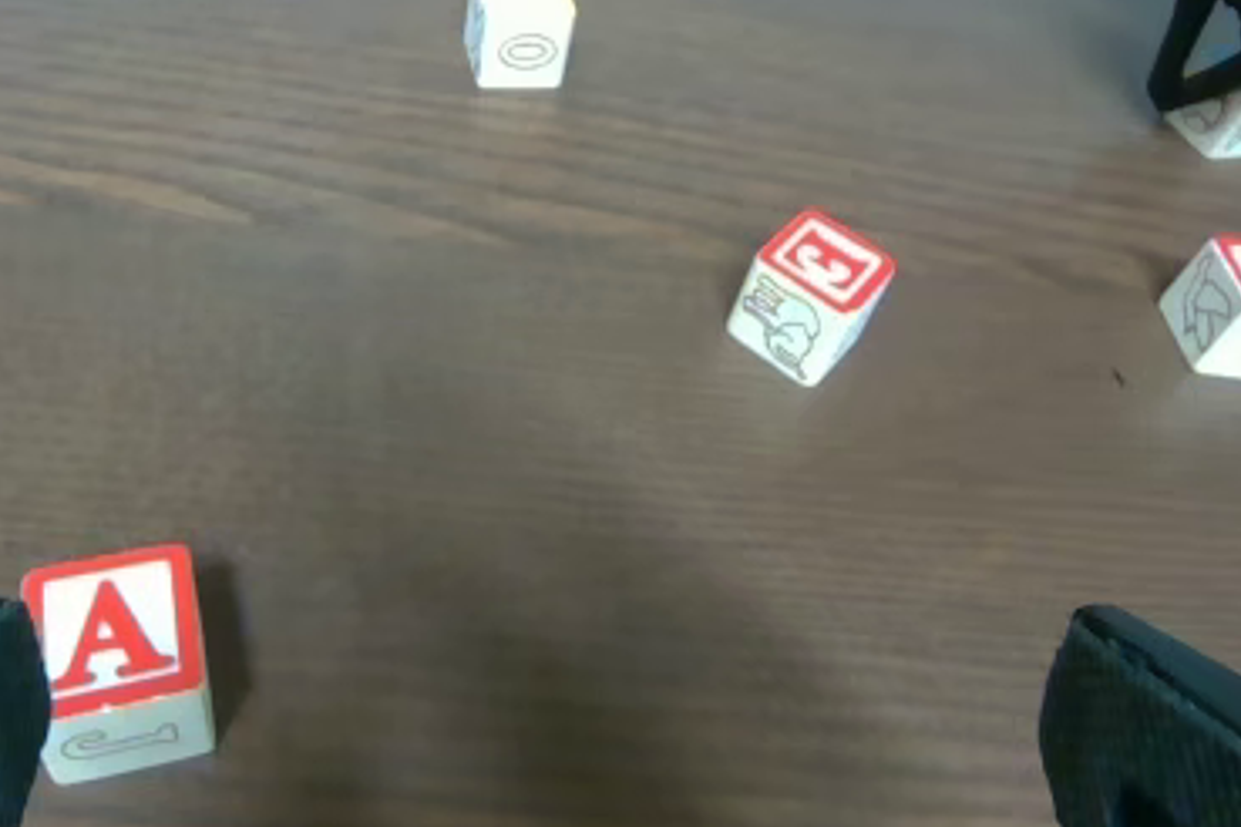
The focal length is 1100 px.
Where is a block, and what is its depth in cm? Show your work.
Pixel: (822, 270)
Endpoints: (766, 357), (852, 228)
Size in the image = √((852 − 766)² + (357 − 228)²) = 155 px
True size ≈ 4.2 cm
Distance = focal length × true size / size in the image = 1100 × 4.2 / 155 = 29.8 cm
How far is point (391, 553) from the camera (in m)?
0.248
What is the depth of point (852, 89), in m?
0.406
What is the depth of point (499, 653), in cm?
23.5
